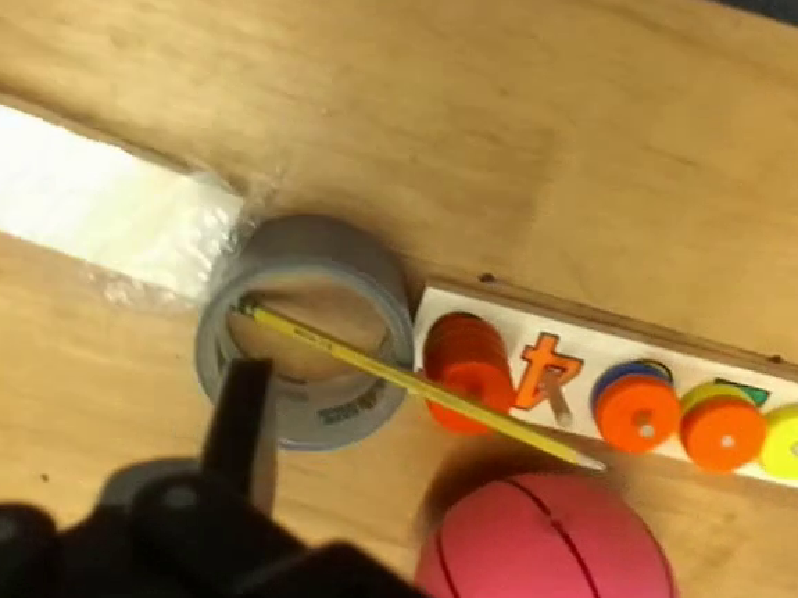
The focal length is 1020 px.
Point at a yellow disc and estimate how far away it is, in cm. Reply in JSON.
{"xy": [788, 448], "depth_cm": 47.1}
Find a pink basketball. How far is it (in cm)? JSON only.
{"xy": [541, 550], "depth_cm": 41.7}
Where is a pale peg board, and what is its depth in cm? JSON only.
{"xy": [597, 344], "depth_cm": 46.6}
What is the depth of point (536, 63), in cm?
42.9
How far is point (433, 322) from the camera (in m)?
0.47
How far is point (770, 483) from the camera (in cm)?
50.3
